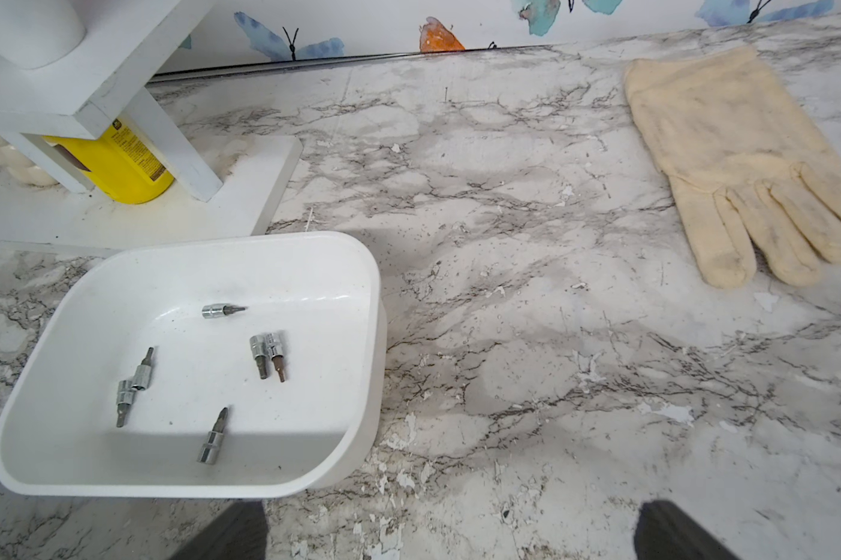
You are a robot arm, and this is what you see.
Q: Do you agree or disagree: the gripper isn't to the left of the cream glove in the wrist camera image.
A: disagree
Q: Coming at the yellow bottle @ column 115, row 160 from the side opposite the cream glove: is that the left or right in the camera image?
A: left
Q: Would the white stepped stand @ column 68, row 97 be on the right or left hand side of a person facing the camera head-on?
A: right
